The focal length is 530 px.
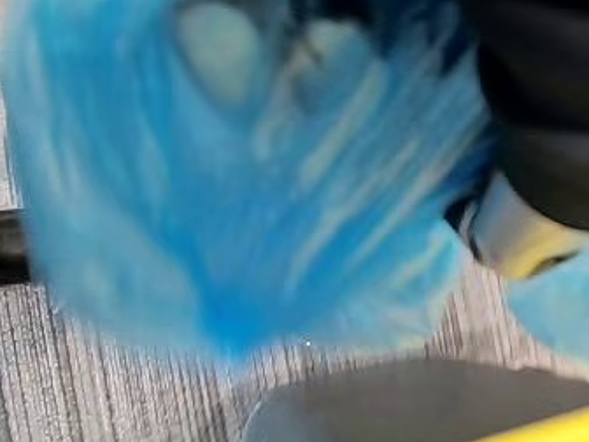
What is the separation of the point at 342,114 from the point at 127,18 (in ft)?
0.126

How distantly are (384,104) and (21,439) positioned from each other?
57.8cm

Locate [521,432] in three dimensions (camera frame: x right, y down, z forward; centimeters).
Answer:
(10.4, 9.8, 22.9)

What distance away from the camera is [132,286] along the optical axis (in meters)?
0.124

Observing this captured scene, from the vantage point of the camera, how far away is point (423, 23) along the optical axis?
84 mm

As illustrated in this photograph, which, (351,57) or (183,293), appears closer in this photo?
(351,57)

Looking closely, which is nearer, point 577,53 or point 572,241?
point 577,53

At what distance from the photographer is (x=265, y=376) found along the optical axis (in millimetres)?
607

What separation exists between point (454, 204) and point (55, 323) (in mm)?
546

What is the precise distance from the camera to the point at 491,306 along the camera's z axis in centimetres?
67.7

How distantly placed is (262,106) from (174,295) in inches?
1.87

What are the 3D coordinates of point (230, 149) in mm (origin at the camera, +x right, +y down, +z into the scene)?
(-11, -13, 104)

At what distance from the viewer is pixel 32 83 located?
0.109m

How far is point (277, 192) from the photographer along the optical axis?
107mm

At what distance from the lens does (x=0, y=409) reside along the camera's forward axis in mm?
557

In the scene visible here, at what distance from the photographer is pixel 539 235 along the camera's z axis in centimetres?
8.4

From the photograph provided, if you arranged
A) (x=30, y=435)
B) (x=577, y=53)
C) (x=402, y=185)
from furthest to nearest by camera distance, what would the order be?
(x=30, y=435) > (x=402, y=185) > (x=577, y=53)

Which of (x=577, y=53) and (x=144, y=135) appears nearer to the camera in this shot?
(x=577, y=53)

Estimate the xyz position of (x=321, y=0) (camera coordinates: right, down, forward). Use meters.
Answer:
(0.005, -0.035, 0.086)

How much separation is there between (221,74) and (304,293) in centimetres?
4.8

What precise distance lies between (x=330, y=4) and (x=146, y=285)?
71 mm

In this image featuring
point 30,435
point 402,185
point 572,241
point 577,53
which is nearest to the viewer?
point 577,53

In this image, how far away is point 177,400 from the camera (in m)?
0.588
